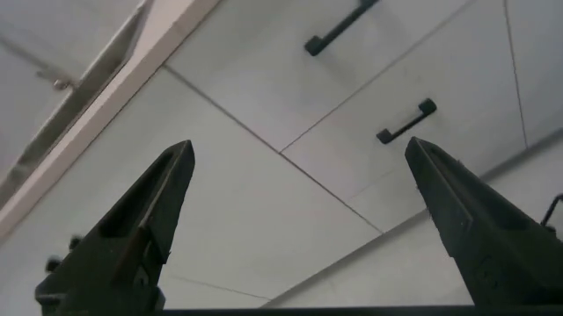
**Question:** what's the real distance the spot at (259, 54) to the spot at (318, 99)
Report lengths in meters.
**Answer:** 0.098

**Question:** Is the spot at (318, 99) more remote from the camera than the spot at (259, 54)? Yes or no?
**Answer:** Yes.

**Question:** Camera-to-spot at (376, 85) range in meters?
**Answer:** 0.377

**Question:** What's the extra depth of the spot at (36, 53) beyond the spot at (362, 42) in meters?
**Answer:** 0.427

